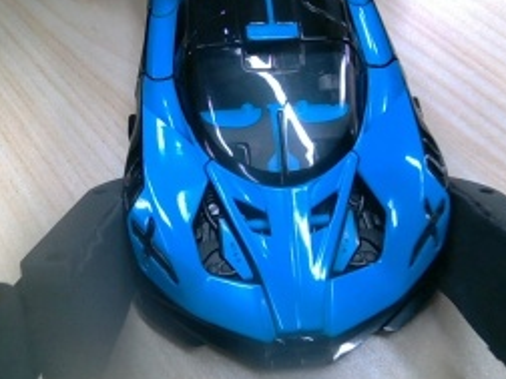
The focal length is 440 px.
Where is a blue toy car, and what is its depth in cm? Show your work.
Location: (288, 199)
Edges: (129, 152), (438, 152)
Size in the image = 438 - 129 = 309 px
Actual size ≈ 5.9 cm
Depth = focal length · actual size / size in the image = 440 · 5.9 / 309 = 8.4 cm
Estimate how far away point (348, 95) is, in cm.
9.8
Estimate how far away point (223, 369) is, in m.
0.094
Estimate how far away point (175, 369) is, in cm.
9.4
